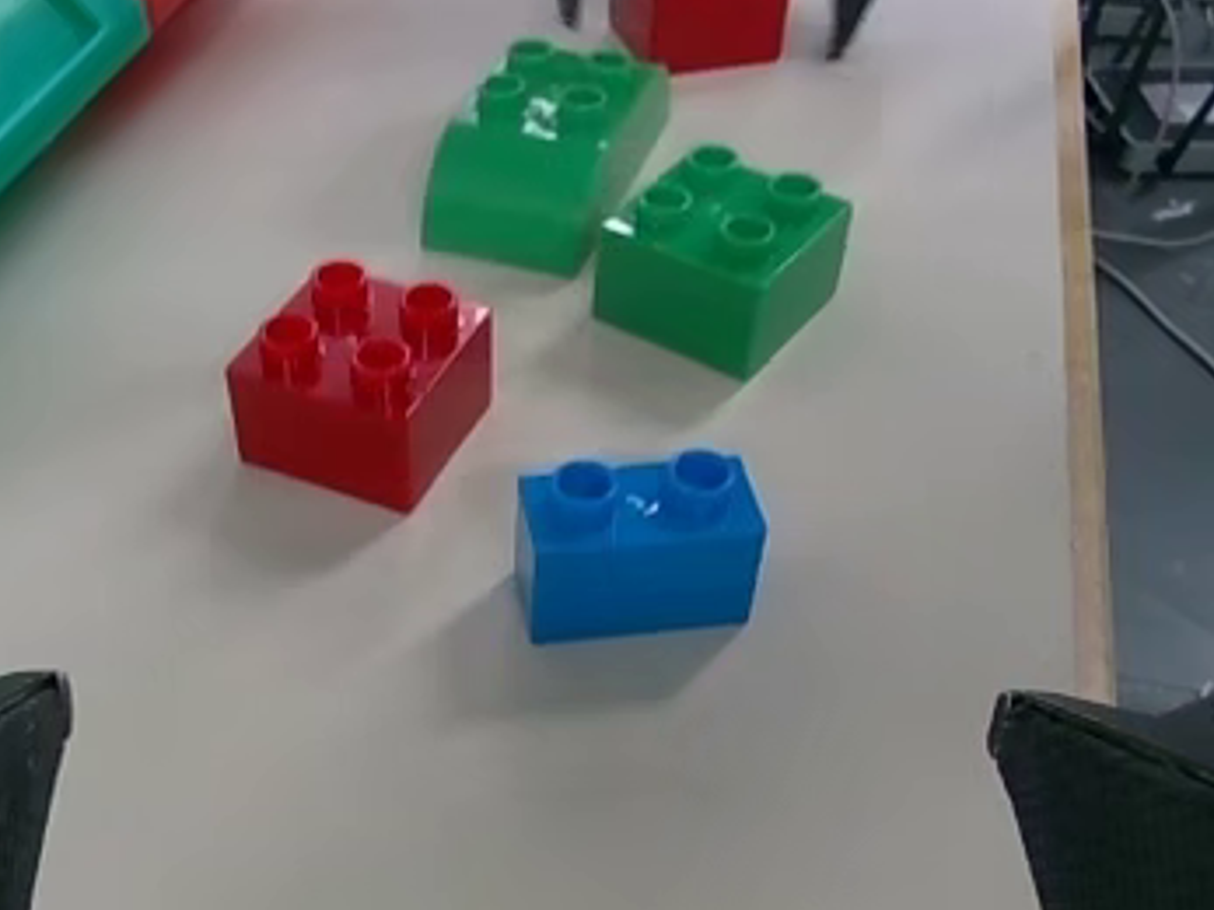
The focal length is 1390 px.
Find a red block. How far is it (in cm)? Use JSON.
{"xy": [358, 390], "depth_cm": 20.9}
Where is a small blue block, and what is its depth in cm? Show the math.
Position in the image: (648, 547)
Opposite edges: (517, 556), (764, 532)
Size in pixels = √((764 − 517)² + (556 − 532)²) = 248 px
Actual size ≈ 3.4 cm
Distance from the camera = focal length × actual size ÷ size in pixels = 1390 × 3.4 ÷ 248 = 19.1 cm
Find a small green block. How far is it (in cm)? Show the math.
Position in the image: (725, 253)
Opposite edges: (624, 214), (828, 299)
Size in pixels = √((828 − 624)² + (299 − 214)²) = 221 px
Actual size ≈ 4.0 cm
Distance from the camera = focal length × actual size ÷ size in pixels = 1390 × 4.0 ÷ 221 = 25.2 cm
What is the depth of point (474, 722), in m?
0.19
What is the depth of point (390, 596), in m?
0.21
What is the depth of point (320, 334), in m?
0.22
